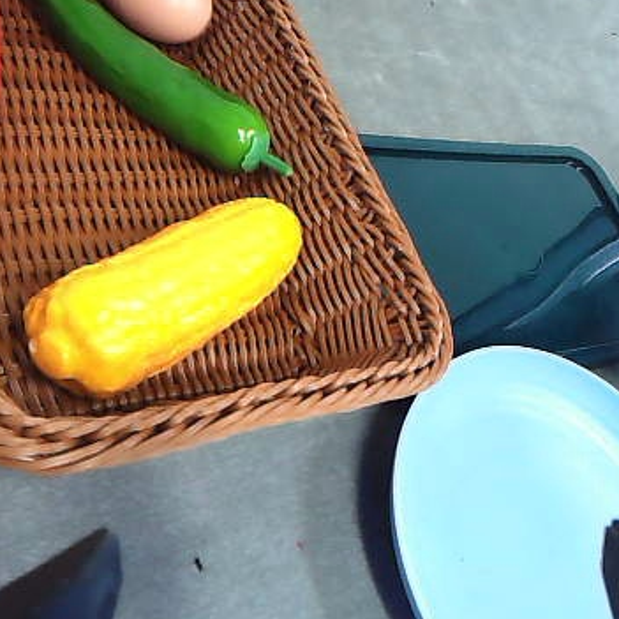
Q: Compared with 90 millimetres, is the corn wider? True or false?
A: False
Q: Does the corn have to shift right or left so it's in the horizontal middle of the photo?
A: right
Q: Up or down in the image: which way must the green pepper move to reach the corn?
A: down
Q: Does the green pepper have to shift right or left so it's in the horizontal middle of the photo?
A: right
